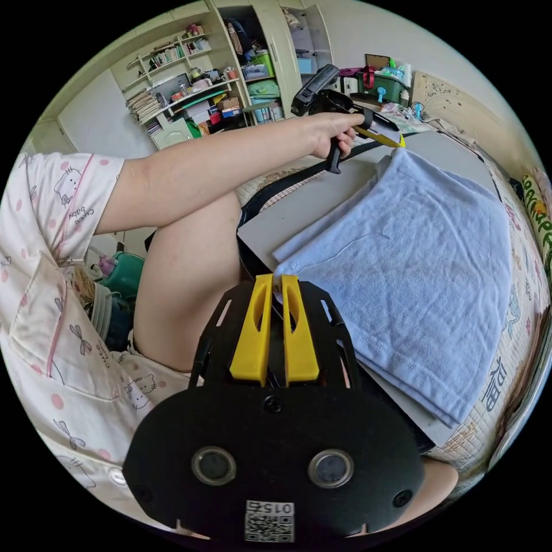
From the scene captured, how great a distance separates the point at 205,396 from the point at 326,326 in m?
0.063

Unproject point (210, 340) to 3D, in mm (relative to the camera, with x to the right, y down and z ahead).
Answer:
(-33, 29, 73)

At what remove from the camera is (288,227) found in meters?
0.219

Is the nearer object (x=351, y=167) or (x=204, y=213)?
(x=204, y=213)

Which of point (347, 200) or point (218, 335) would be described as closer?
point (218, 335)

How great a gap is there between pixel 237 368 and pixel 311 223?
20.2cm

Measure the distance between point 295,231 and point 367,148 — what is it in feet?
1.140

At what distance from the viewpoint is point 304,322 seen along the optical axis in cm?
8.2

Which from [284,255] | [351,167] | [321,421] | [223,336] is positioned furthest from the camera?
[351,167]

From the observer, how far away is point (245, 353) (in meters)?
0.068

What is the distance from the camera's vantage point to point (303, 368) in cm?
6.1

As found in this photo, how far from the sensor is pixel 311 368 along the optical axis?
61mm

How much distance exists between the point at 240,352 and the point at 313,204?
233 mm

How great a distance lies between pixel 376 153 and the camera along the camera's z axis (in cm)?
27.6

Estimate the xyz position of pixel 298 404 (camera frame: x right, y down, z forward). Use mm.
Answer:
(7, 41, 44)

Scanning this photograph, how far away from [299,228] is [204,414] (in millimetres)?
216

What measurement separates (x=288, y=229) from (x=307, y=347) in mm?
180

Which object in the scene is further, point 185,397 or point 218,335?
point 218,335

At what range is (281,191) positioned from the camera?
0.265m

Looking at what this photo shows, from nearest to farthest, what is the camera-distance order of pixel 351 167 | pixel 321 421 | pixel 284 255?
1. pixel 321 421
2. pixel 284 255
3. pixel 351 167

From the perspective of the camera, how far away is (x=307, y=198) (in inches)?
9.48

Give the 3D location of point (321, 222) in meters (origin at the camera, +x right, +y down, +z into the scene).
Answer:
(0.059, -0.078, 0.204)

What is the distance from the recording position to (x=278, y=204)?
0.246m
